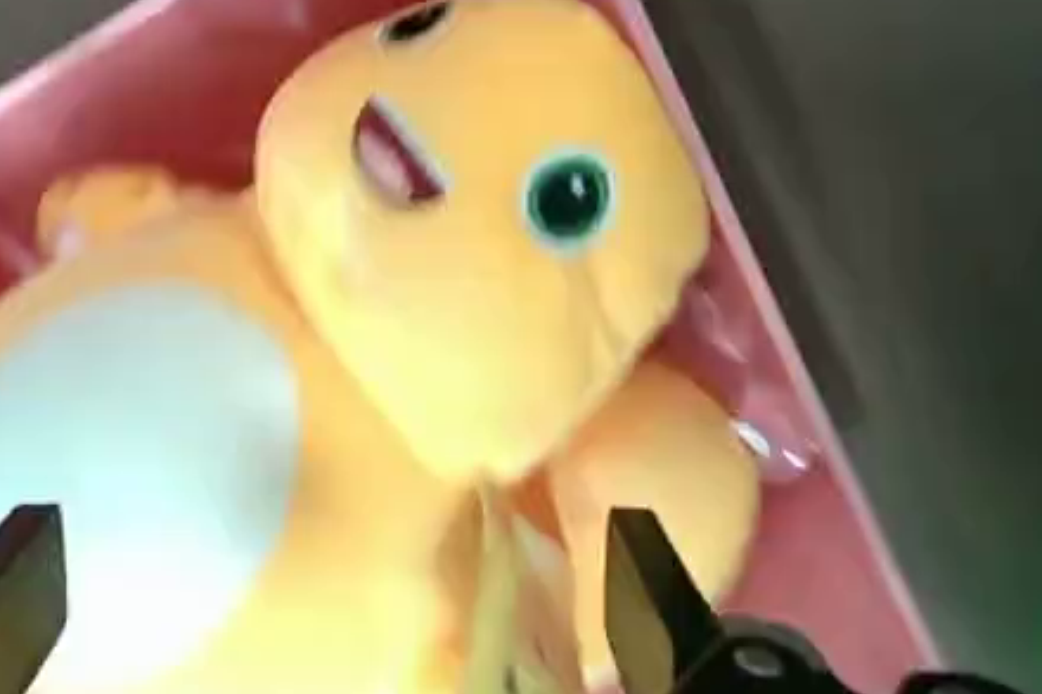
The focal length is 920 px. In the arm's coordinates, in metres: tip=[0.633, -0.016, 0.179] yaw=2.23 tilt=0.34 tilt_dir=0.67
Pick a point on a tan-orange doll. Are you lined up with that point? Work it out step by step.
Tan-orange doll: pixel (271, 387)
Going straight down, the gripper lands at: (357, 354)
Offset right in the image: about -0.018 m
Offset up in the image: about -0.005 m
Image right, in the arm's axes = (cos(yaw), sin(yaw)) = (cos(2.23), sin(2.23)) = (-0.612, 0.790)
Image up, in the arm's axes = (-sin(yaw), cos(yaw)) = (-0.790, -0.612)
Move = offset right * image right + offset up * image up = -0.018 * (-0.612, 0.790) + (-0.005) * (-0.790, -0.612) = (0.015, -0.011) m
New position = tip + move = (0.633, -0.016) + (0.015, -0.011) = (0.648, -0.027) m
Length of the move = sqrt(0.015^2 + (-0.011)^2) = 0.019 m
Lined up (within 0.02 m)? 0.019 < 0.02, so yes
